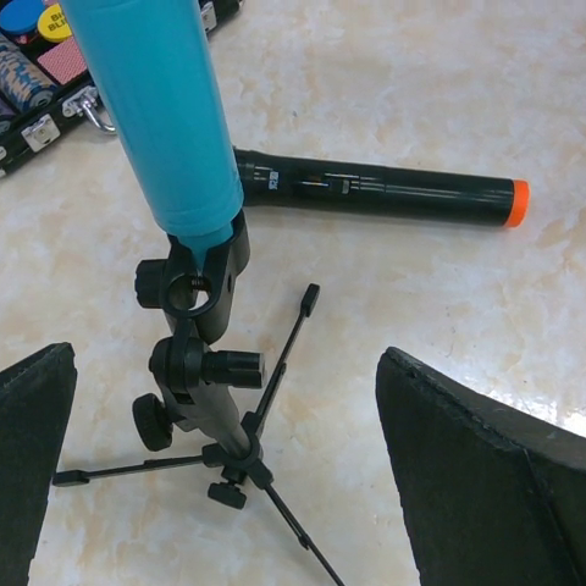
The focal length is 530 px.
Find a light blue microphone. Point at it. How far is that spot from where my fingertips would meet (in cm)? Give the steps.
Where the fingertips would meet: pixel (219, 361), depth ≈ 14.9 cm
Light blue microphone: pixel (141, 39), depth ≈ 12.7 cm
Forward = object depth - fingertip depth = 12.7 - 14.9 = -2.2 cm
Right of the fingertips ≈ -1.9 cm
Down from the fingertips ≈ -8.1 cm
Straight-line distance = sqrt(forward^2 + right^2 + down^2) = sqrt((-2.2)^2 + (-1.9)^2 + (-8.1)^2) = 8.6 cm
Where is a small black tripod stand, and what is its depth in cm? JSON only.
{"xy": [194, 371], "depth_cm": 15.8}
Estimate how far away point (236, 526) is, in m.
0.314
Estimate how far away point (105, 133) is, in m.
0.473
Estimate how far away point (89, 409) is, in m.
0.360
